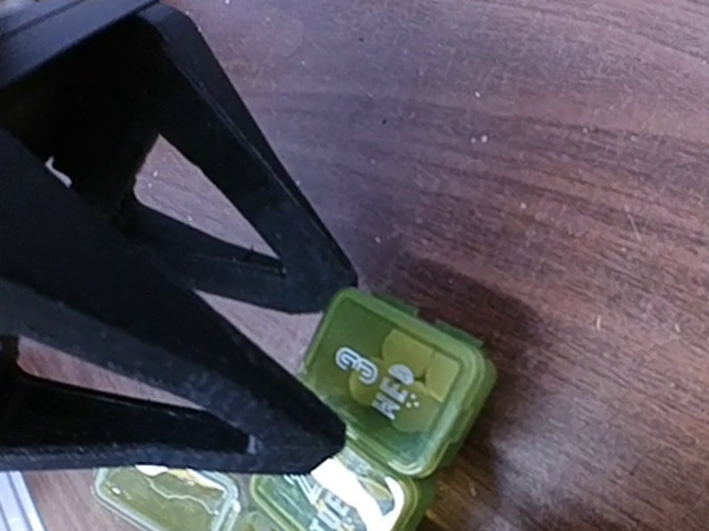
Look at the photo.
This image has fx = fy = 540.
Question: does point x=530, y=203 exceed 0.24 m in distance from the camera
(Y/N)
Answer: N

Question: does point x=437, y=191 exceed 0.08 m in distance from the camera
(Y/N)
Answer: Y

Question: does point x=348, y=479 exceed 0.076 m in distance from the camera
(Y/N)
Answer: Y

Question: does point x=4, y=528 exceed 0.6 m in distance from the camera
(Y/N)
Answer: N

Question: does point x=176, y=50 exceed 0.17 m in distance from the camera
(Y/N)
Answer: N

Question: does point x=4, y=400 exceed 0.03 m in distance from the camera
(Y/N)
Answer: Y

